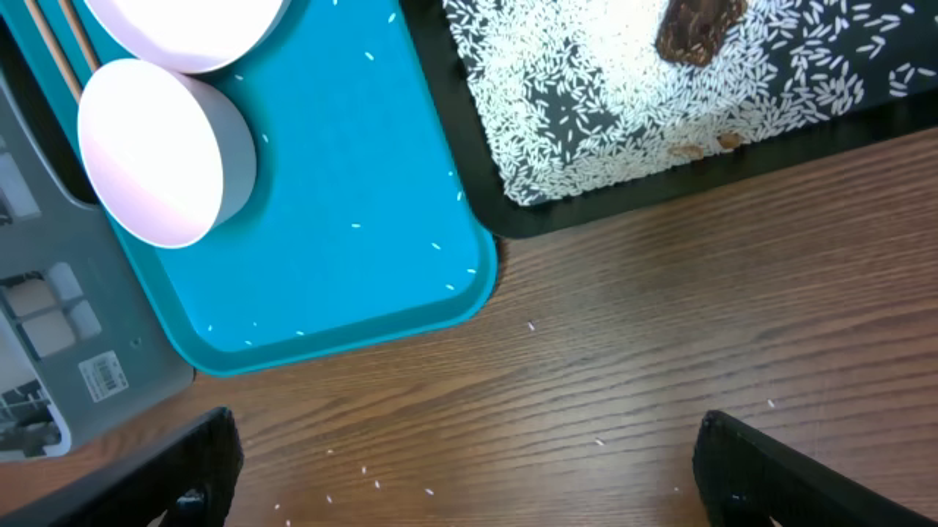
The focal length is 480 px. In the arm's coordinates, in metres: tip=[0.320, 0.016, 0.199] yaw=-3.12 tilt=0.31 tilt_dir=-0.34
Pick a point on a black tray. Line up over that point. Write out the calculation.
Black tray: pixel (906, 116)
Spot straight below the gripper: (564, 223)
Gap right in the picture ≈ 0.146 m
Gap up in the picture ≈ 0.060 m
Picture right, in the arm's axes = (cos(yaw), sin(yaw)) = (cos(-3.12), sin(-3.12)) = (-1.000, -0.022)
Picture up, in the arm's axes = (-sin(yaw), cos(yaw)) = (0.022, -1.000)
Move = gap right · picture right + gap up · picture up = 0.146 · (-1.000, -0.022) + 0.060 · (0.022, -1.000) = (-0.145, -0.063) m
Goal = tip + move = (0.320, 0.016) + (-0.145, -0.063) = (0.175, -0.047) m
Length of the move = √((-0.145)² + (-0.063)²) = 0.158 m
Lined up to begin with (within 0.02 m)? 0.158 ≥ 0.02, so no
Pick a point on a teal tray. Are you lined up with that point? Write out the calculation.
Teal tray: pixel (349, 264)
Spot straight below the gripper: (564, 223)
Gap right in the picture ≈ -0.147 m
Gap up in the picture ≈ -0.044 m
Picture right, in the arm's axes = (cos(yaw), sin(yaw)) = (cos(-3.12), sin(-3.12)) = (-1.000, -0.022)
Picture up, in the arm's axes = (-sin(yaw), cos(yaw)) = (0.022, -1.000)
Move = gap right · picture right + gap up · picture up = -0.147 · (-1.000, -0.022) + (-0.044) · (0.022, -1.000) = (0.146, 0.047) m
Goal = tip + move = (0.320, 0.016) + (0.146, 0.047) = (0.466, 0.063) m
Length of the move = √(0.146² + 0.047²) = 0.153 m
Lined up (within 0.02 m)? 0.153 ≥ 0.02, so no
